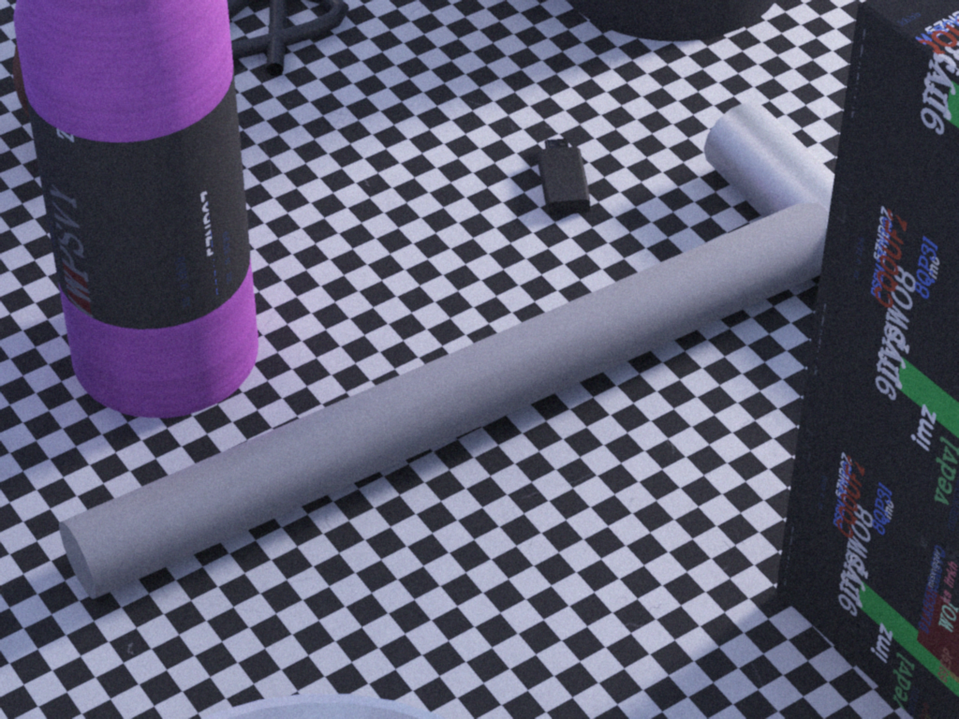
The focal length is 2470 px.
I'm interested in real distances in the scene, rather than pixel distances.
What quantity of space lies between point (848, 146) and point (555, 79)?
30.3cm

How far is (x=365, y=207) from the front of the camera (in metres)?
0.844

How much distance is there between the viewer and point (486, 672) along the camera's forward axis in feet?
2.326

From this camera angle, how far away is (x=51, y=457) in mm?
766

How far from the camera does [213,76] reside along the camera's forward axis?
2.286 feet

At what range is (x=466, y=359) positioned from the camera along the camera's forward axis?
2.491 ft

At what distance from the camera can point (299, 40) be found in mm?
902

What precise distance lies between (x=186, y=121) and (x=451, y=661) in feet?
0.563

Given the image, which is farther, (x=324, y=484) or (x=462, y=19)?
(x=462, y=19)

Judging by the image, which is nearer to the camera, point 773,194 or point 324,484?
point 324,484

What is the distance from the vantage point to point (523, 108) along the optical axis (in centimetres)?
88.0

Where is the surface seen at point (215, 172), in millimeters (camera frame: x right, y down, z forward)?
(-77, -54, 719)

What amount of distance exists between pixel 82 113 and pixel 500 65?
24.2cm

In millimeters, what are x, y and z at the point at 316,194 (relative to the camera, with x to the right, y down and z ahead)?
(-56, -57, 848)

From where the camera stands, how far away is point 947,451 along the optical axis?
2.046 feet

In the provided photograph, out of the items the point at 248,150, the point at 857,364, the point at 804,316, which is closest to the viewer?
the point at 857,364

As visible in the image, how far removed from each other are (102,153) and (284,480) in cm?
11.1
